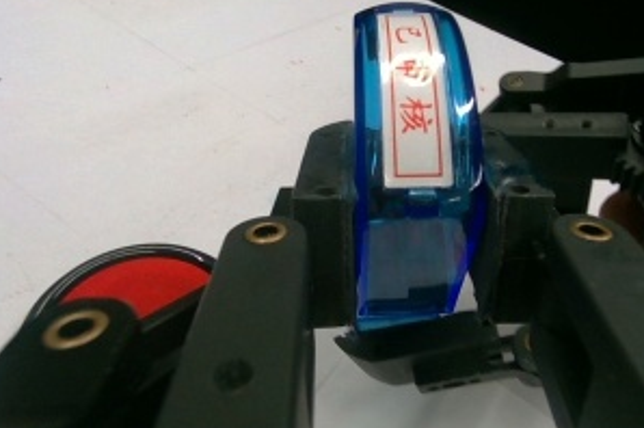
Query: Give your best guess for how wide the translucent blue stamp is.
Result: 24 millimeters, roughly.
Query: what is distance of the translucent blue stamp to the camera
Result: It's 88 millimeters away.
Query: What would a ruler say the translucent blue stamp is, lengthwise?
Result: Estimated 73 millimeters.
